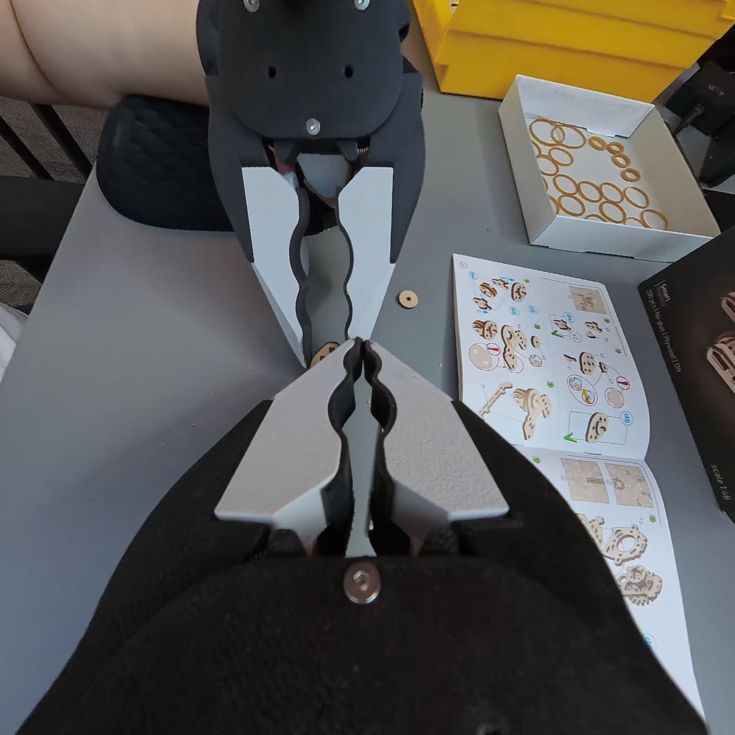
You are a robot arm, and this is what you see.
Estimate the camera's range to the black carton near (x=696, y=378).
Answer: Along the camera's viewing axis, the black carton near (x=696, y=378) is 234mm out.
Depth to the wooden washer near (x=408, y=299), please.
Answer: The wooden washer near (x=408, y=299) appears at a camera distance of 234mm.
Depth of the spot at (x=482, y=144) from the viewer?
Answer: The distance between the lens and the spot at (x=482, y=144) is 316mm.
